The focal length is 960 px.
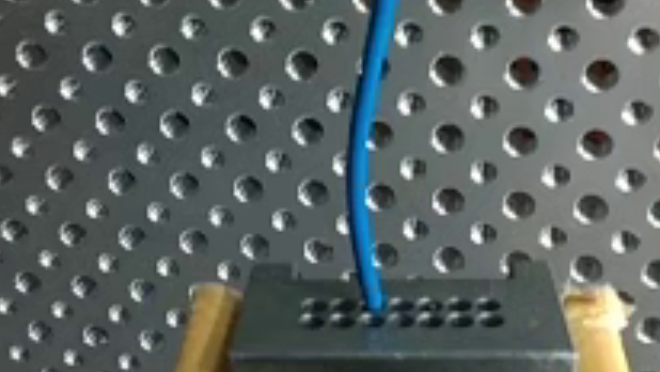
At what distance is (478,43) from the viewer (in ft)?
0.815

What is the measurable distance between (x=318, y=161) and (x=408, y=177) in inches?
1.02

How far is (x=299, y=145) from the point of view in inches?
10.74

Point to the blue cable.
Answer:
(382, 46)

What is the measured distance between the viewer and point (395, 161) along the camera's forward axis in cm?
26.8

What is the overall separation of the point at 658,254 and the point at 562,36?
68mm

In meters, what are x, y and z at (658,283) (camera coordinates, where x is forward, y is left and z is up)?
(0.270, -0.094, -0.028)

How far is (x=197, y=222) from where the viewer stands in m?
0.294

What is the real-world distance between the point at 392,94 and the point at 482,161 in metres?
0.031

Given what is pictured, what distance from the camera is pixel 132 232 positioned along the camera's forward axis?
1.009 ft

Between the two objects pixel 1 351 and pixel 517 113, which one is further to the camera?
pixel 1 351

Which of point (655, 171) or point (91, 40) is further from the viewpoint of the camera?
point (91, 40)

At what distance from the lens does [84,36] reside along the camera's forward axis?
272 millimetres

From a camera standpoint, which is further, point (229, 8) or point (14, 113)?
point (14, 113)

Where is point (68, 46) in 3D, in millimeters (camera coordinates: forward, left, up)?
(275, 73, 39)

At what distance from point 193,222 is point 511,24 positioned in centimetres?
11.4

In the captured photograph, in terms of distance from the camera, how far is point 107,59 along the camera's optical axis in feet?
0.920

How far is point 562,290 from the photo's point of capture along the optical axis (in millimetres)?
276

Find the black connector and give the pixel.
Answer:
(398, 335)
